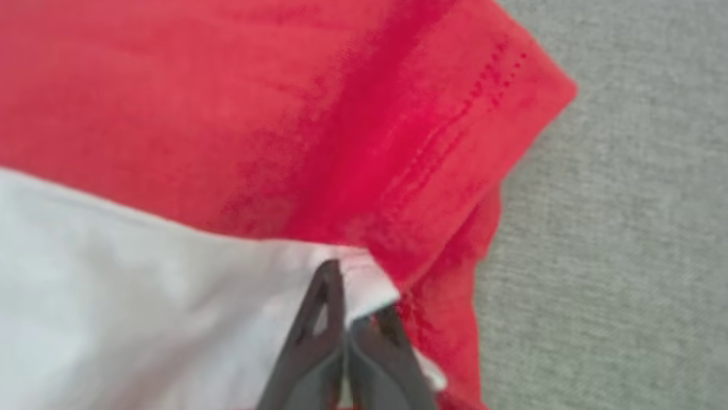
Relative to the camera, the point at [712, 80] is deeper than the point at [707, 277] by 21mm.
Relative to the camera, the point at [602, 143] is deeper than the point at [446, 343] by 22mm.
From the lens, the point at [526, 250] is about 107mm away.
The camera is separated from the point at [522, 179] by 114mm.
The 3D distance between the point at [526, 250] and the point at [522, 179] comes to 18mm.
The point at [707, 277] lies at a distance from the point at [712, 80] of about 55mm.
Measured from the camera, the point at [688, 109] is 122mm away.
Going straight from the point at [688, 109] to the point at [446, 343] covers 88mm.
